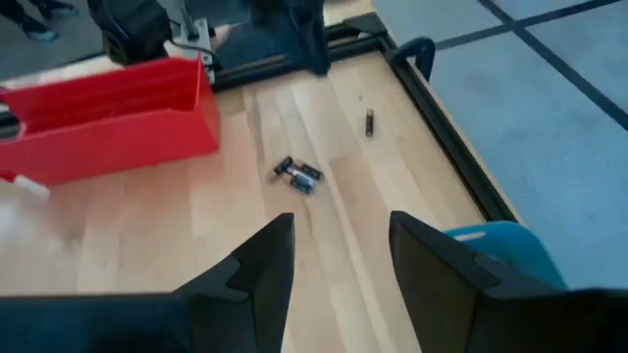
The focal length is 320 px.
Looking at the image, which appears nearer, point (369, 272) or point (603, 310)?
point (603, 310)

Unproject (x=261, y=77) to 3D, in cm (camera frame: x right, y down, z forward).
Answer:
(-8.4, -16.0, 52.7)

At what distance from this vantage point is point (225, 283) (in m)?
0.060

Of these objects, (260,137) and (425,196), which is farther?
(260,137)

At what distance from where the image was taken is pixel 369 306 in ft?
1.056

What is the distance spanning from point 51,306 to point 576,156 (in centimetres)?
169.0

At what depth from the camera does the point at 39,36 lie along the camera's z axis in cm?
218.9

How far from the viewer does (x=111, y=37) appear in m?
0.412

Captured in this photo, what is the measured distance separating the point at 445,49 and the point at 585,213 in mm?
1057

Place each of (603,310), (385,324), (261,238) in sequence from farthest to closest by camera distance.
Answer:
(385,324)
(261,238)
(603,310)

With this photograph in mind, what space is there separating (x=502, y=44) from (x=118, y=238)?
200.9 centimetres

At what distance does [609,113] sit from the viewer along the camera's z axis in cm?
140.1

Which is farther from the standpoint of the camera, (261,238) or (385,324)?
(385,324)

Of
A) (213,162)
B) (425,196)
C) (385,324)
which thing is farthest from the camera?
(213,162)

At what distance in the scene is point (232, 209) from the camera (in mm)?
402

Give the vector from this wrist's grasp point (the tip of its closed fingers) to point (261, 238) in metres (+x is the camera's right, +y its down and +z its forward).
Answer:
(-0.024, -0.002, -0.027)

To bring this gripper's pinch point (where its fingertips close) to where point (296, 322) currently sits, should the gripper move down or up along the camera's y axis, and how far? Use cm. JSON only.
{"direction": "down", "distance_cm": 13.0}

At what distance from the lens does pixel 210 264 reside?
36.6cm

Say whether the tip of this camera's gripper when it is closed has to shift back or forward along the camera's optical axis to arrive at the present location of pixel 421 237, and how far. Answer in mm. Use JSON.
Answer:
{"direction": "back", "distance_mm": 25}

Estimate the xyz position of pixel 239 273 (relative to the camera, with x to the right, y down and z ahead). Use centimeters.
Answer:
(-1.5, 2.0, 6.5)

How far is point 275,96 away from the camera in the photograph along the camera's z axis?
1.658 feet

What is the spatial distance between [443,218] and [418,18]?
1948 millimetres

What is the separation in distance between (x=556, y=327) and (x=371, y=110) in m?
0.436

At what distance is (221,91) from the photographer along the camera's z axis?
1.731 ft

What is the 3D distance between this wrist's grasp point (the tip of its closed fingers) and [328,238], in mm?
263

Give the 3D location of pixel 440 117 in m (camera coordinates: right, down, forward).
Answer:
(0.171, -0.077, 0.426)

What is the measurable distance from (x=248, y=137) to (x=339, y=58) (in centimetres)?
20.8
